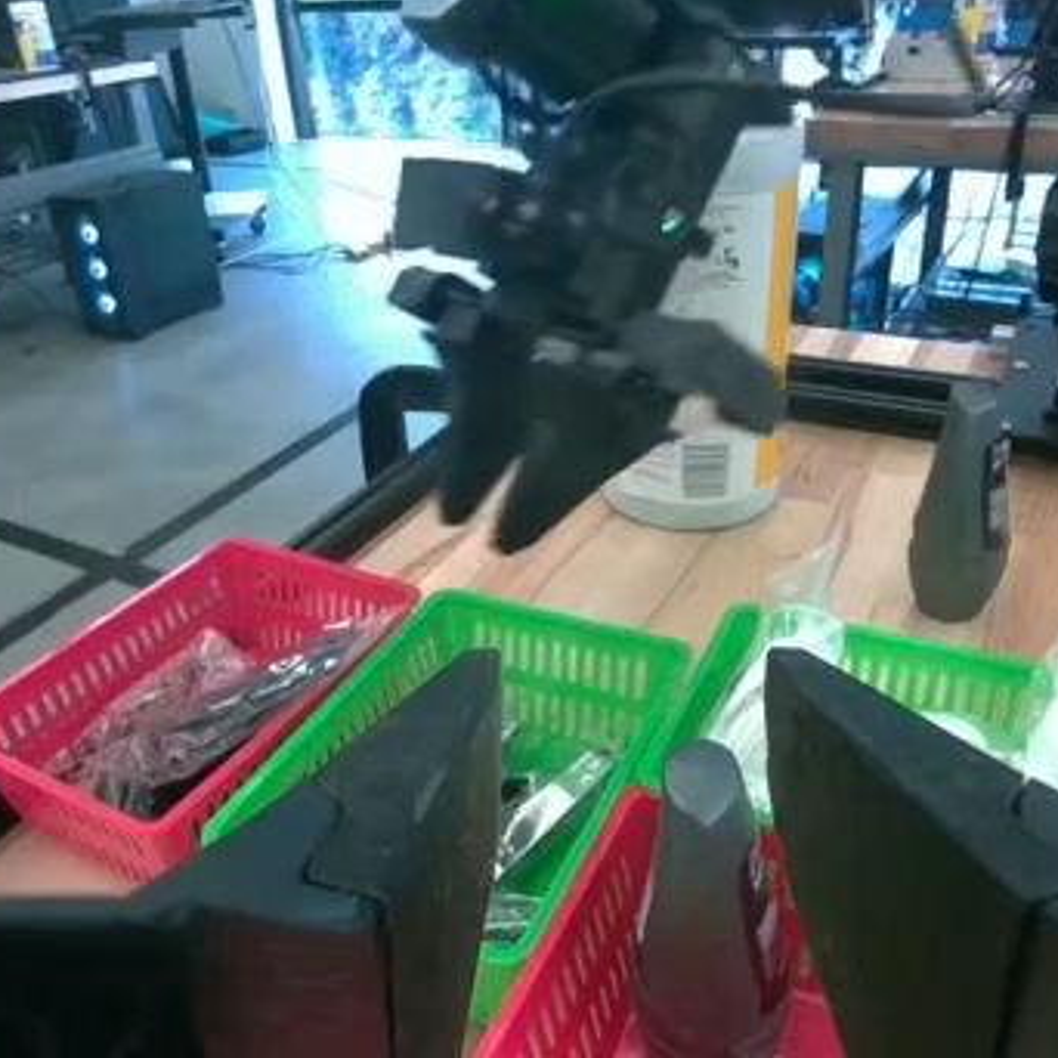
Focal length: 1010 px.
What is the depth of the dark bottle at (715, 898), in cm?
25.7
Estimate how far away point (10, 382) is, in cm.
324.4
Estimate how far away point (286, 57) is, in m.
5.181
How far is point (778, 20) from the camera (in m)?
0.353
